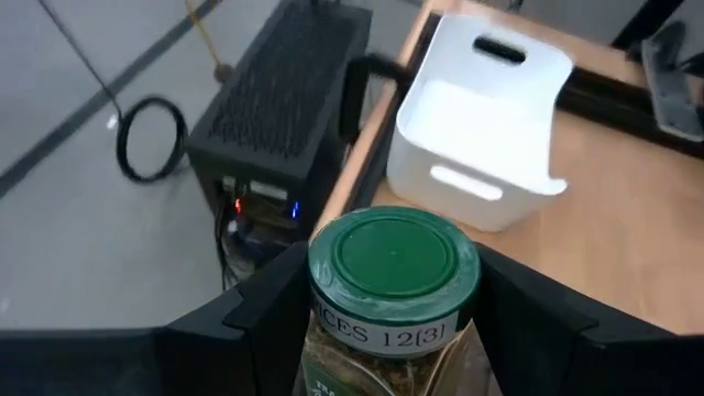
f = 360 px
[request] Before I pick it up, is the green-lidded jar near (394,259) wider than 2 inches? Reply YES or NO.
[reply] NO
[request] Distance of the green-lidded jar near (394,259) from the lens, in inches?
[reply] 3.4 inches
